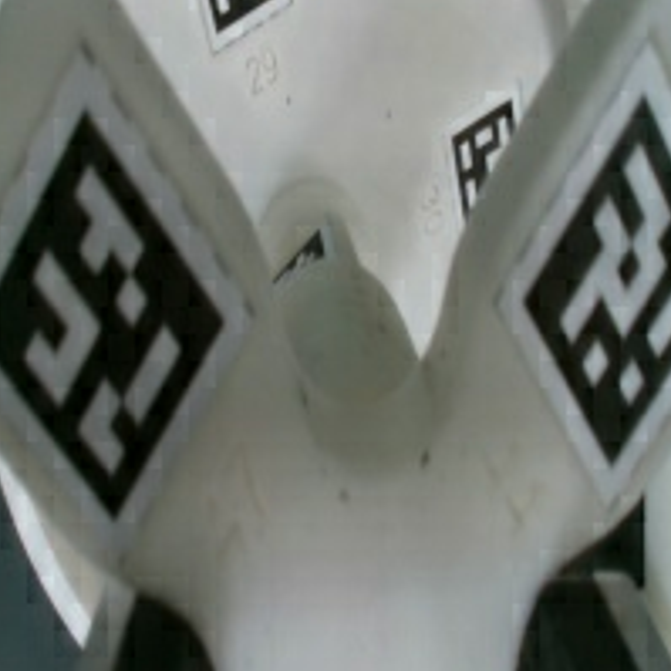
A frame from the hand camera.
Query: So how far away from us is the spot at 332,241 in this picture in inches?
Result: 6.2 in
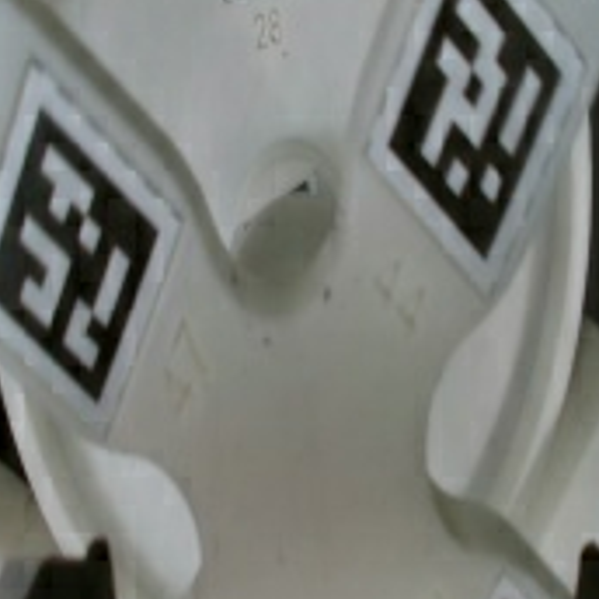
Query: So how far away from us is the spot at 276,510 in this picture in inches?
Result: 3.6 in
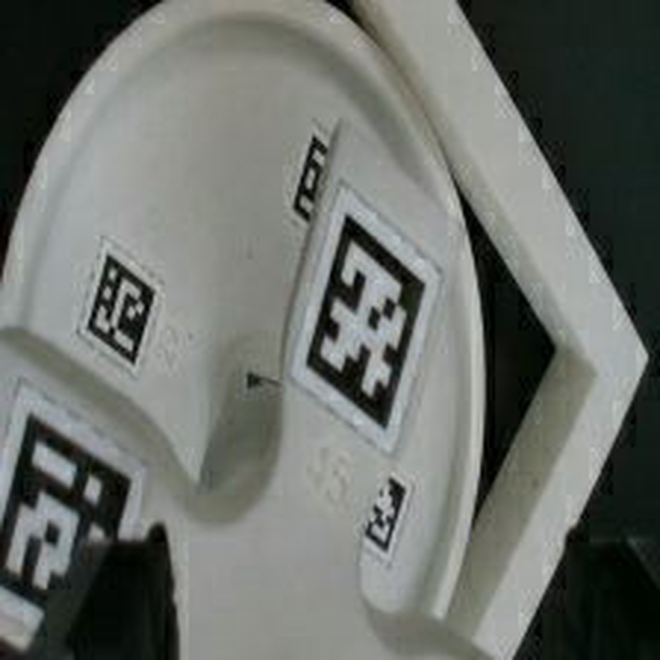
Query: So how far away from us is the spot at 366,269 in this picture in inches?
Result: 3.8 in
